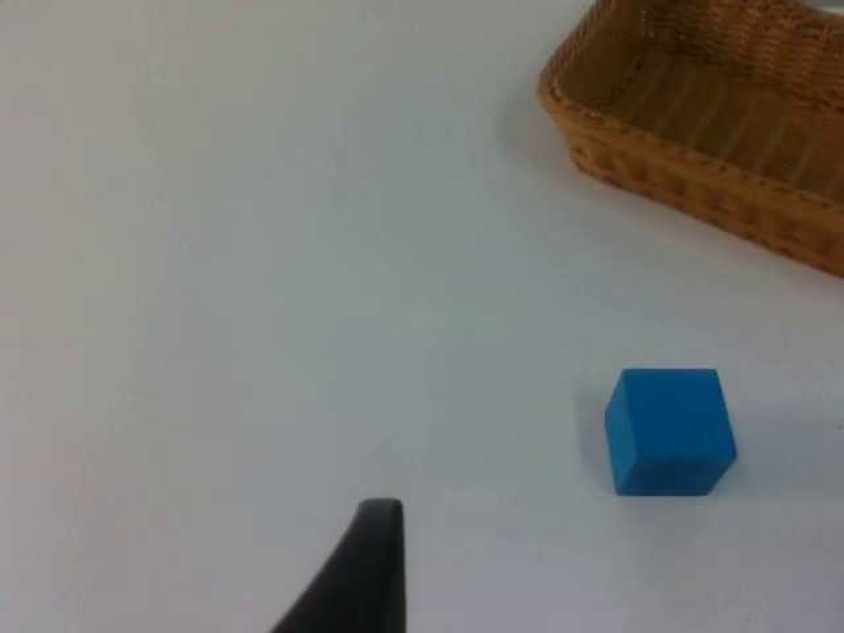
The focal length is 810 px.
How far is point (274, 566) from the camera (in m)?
0.40
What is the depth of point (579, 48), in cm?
53.7
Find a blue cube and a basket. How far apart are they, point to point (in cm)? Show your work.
Blue cube: pixel (669, 434), depth ≈ 39.5 cm
Basket: pixel (702, 106), depth ≈ 59.0 cm
Gap in the image plane ≈ 22.8 cm
Depth gap = 59.0 − 39.5 = 19.5 cm
Distance = √(gap in the image plane² + depth gap²) = √(22.8² + 19.5²) = 30.0 cm
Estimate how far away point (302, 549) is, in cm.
40.8
